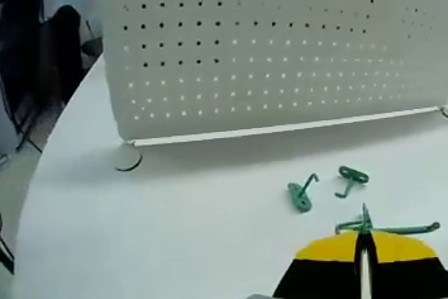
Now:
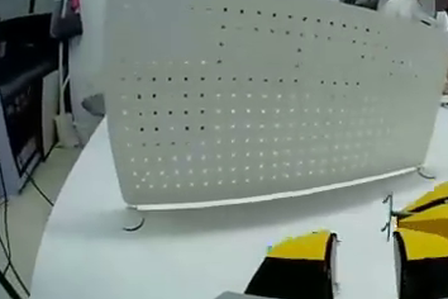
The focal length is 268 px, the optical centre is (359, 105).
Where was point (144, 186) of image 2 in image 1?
[144, 116]
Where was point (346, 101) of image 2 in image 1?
[378, 25]
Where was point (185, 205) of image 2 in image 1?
[190, 138]
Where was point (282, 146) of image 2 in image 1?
[306, 69]
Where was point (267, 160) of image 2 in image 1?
[289, 84]
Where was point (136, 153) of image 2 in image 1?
[135, 78]
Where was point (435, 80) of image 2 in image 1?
out of view
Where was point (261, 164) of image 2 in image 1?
[281, 88]
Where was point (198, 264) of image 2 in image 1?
[203, 206]
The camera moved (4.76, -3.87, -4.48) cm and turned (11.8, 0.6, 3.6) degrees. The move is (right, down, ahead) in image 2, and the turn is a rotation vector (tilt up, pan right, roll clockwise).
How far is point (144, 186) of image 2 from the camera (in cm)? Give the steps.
Match in image 1: (144, 116)
Lens distortion: too large to triangulate
Depth ~ 32.6 cm
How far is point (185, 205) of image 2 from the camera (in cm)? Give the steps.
Match in image 1: (190, 138)
Lens distortion: too large to triangulate
Depth ~ 38.1 cm
